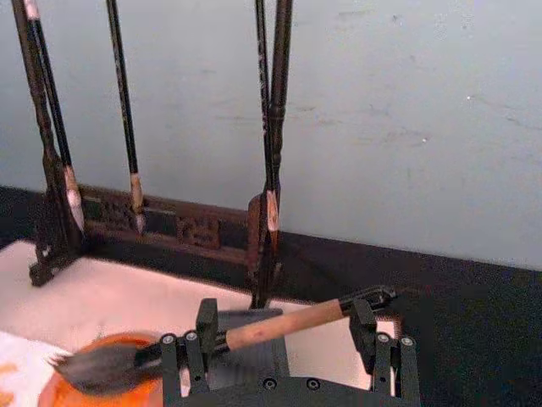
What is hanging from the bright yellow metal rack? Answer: The rack is dark brown; brushes hang from it.
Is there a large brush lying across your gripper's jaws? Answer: Yes, there is.
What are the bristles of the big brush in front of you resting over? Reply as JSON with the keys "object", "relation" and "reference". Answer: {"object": "big brush's bristles", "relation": "over", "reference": "orange round thing"}
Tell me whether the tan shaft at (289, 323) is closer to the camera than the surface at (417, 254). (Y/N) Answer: Y
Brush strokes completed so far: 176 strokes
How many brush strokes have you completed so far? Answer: I have completed 176 brush strokes so far.
